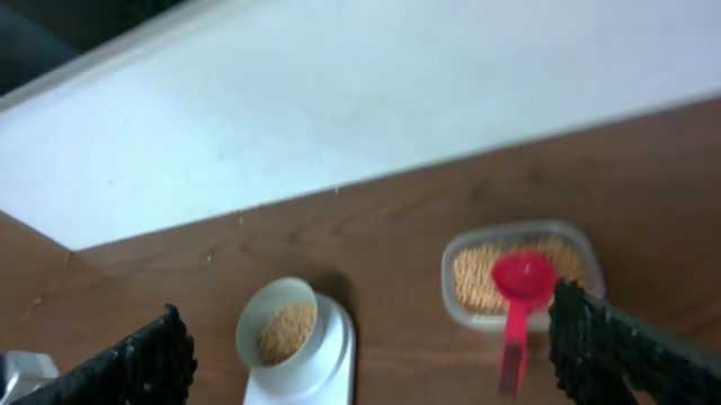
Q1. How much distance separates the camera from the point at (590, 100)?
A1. That's 0.545 meters.

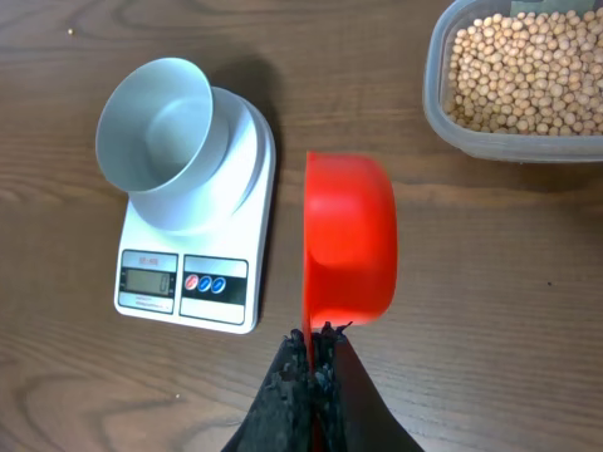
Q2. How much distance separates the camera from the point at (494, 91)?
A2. That's 0.268 meters.

